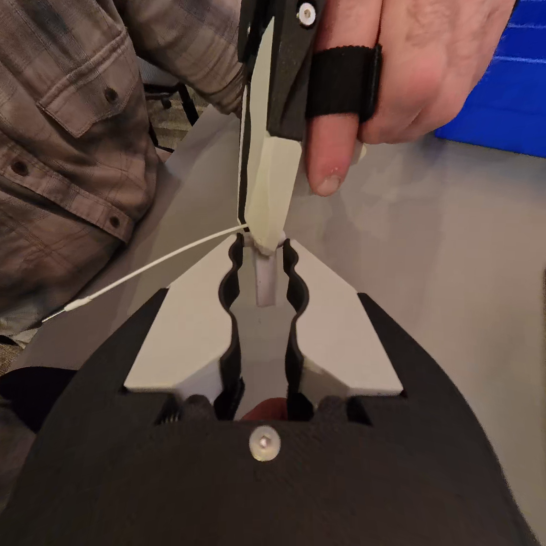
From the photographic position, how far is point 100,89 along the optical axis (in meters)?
0.244

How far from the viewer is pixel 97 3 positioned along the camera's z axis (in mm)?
221

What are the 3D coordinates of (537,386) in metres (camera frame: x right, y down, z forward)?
(0.214, 0.091, 0.223)

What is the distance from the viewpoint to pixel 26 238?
0.767 feet

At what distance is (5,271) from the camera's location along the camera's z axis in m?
0.231

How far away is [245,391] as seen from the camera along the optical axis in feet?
0.814

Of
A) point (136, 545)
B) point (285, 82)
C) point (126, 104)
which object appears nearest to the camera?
point (136, 545)

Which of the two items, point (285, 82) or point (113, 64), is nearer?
point (285, 82)

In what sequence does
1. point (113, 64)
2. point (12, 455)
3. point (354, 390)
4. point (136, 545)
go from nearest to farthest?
point (136, 545)
point (354, 390)
point (12, 455)
point (113, 64)

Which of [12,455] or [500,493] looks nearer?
[500,493]

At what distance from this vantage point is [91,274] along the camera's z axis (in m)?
0.308

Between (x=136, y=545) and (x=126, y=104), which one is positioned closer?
(x=136, y=545)

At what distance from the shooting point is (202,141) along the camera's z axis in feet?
1.396

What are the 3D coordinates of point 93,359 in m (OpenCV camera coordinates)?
(-0.048, 0.023, 0.068)

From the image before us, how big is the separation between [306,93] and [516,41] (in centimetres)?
51.1

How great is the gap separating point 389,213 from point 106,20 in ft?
1.134

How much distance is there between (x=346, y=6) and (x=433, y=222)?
266 millimetres

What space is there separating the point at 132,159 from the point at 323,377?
1.185 ft

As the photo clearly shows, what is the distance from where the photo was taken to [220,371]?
0.228ft

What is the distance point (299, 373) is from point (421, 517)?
3.6 centimetres

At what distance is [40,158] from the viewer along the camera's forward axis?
0.234 m

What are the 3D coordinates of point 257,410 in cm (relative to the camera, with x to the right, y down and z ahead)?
(-1.4, 12.3, 23.8)

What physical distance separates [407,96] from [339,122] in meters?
0.027
